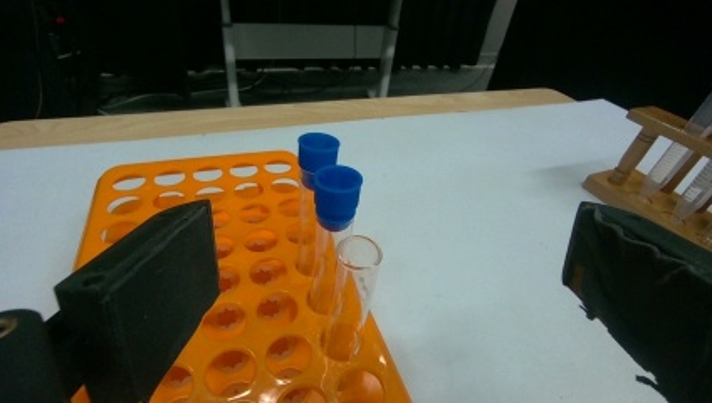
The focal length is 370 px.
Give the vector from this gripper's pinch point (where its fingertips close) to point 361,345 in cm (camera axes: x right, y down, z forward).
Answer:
(-0.7, 5.2, 3.9)

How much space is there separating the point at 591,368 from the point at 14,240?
1.200ft

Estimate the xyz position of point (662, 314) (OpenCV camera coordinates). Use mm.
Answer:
(53, 19, 62)

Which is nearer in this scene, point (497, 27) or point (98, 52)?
point (98, 52)

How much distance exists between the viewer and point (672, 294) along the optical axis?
0.06 m

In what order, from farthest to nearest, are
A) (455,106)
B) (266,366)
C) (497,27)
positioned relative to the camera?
(497,27), (455,106), (266,366)

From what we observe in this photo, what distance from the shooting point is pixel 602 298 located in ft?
0.24

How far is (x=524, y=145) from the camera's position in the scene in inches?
16.66

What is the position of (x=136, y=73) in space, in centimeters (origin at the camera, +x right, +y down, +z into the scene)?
(-97.2, -57.3, 160.5)

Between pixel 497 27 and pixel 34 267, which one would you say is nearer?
pixel 34 267

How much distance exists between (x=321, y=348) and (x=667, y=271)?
0.12m

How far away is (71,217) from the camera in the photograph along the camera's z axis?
10.02 inches

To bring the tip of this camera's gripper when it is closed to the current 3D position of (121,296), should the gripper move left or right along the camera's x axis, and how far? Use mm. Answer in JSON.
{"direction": "left", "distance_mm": 46}

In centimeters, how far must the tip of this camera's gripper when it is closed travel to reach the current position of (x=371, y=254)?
1.3

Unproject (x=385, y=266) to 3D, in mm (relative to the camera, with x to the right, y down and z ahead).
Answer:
(20, 45, 255)

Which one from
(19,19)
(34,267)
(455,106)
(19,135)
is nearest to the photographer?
(34,267)

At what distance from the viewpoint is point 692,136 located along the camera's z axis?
280 millimetres

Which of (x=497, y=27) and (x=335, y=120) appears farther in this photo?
(x=497, y=27)

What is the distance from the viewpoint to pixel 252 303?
163 millimetres

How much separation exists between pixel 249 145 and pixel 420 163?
0.17 m

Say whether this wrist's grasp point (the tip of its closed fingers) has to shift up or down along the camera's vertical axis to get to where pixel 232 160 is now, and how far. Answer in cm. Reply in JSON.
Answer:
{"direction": "up", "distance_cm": 3.6}

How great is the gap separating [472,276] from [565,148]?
26.6 cm

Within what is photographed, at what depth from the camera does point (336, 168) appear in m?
0.13

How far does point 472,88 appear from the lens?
7.620 feet

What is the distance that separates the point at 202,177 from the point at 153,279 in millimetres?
211

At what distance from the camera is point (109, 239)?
0.19 m

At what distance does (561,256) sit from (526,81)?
125.5 cm
